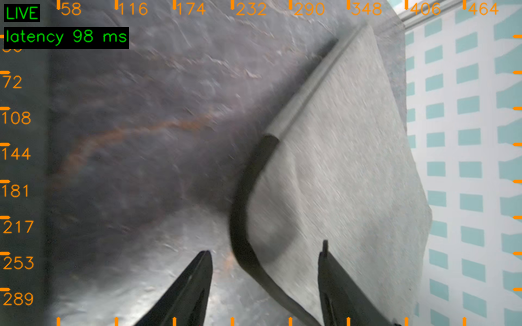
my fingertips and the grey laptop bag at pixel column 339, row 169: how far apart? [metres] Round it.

Approximately 0.11 metres

